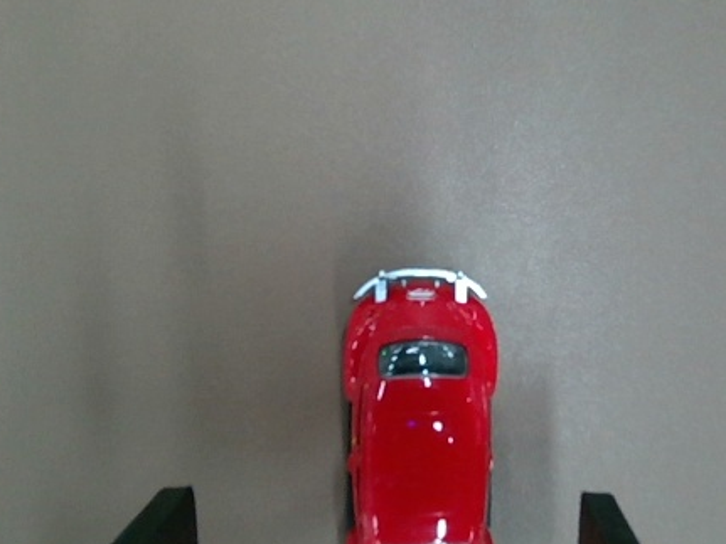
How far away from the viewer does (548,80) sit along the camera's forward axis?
0.656ft

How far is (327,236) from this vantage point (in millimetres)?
204

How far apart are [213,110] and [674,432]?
0.581ft

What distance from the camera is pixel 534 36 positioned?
7.88 inches

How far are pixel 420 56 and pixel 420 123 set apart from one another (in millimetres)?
21

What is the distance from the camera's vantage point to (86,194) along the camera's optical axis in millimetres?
207

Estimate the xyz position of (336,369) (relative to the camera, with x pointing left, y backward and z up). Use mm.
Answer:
(8, -205, -30)

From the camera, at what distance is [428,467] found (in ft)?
0.563

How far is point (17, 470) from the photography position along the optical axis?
0.209 metres

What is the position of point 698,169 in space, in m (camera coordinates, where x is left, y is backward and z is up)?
(-0.108, -0.198, 0.033)

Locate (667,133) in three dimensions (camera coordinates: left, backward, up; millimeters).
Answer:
(-97, -199, 44)

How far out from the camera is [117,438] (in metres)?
0.208

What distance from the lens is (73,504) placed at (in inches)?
8.21

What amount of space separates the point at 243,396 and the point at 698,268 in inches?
5.88

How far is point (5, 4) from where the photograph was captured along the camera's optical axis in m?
0.207

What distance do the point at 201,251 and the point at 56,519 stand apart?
0.093 m

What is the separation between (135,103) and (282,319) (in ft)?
0.259

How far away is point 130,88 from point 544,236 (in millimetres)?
135
